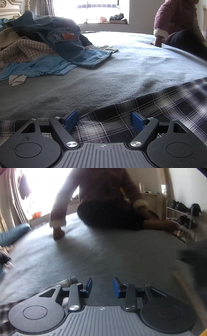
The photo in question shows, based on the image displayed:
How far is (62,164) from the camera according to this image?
43 millimetres

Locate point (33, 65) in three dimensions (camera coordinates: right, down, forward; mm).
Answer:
(-244, -67, 319)

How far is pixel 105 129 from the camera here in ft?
0.40

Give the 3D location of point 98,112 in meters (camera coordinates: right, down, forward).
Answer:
(-0.006, 0.039, 0.145)

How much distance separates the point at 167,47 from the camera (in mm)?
617

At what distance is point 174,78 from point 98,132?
231mm

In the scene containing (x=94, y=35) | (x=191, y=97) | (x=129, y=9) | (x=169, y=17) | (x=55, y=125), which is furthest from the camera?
(x=129, y=9)

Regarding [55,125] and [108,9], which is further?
[108,9]

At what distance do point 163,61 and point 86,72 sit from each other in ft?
0.94

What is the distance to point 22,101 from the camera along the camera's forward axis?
170 mm

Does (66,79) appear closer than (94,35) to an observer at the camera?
Yes

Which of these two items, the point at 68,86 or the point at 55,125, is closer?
the point at 55,125

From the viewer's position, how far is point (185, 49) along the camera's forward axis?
1.962ft

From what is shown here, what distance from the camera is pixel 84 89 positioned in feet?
0.67

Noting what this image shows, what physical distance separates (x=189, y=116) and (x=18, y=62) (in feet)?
1.68

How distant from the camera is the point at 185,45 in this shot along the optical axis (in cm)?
58.8

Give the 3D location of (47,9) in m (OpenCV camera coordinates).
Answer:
(-0.962, -1.293, 1.349)

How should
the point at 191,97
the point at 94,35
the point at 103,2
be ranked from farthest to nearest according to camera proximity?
1. the point at 103,2
2. the point at 94,35
3. the point at 191,97

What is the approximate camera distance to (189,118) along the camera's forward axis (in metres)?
0.12

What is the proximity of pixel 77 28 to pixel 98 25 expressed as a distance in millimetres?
1693

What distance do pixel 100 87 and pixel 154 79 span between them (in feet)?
0.41

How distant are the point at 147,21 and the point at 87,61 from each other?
2029 mm

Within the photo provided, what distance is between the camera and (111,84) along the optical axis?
8.46 inches
